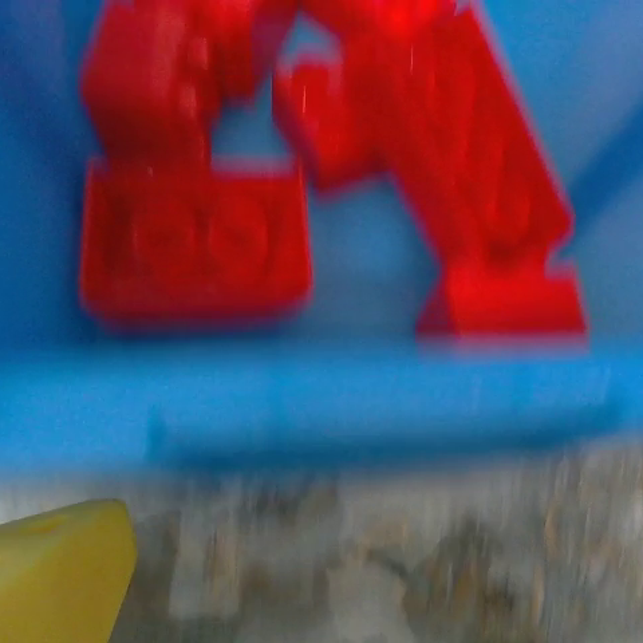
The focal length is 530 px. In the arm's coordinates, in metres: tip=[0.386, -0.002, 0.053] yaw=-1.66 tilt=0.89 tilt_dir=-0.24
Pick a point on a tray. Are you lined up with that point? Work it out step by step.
Tray: at (383, 403)
Spot straight below the gripper: (363, 531)
Gap right in the picture ≈ -0.004 m
Gap up in the picture ≈ 0.016 m
Picture right, in the arm's axes = (cos(yaw), sin(yaw)) = (cos(-1.66), sin(-1.66)) = (-0.089, -0.996)
Picture up, in the arm's axes = (-sin(yaw), cos(yaw)) = (0.996, -0.089)
Move = gap right × picture right + gap up × picture up = -0.004 × (-0.089, -0.996) + 0.016 × (0.996, -0.089) = (0.016, 0.003) m
New position = tip + move = (0.386, -0.002) + (0.016, 0.003) = (0.402, 0.001) m
Length of the move = √(0.016² + 0.003²) = 0.016 m
Lined up (within 0.02 m)? 0.016 < 0.02, so yes
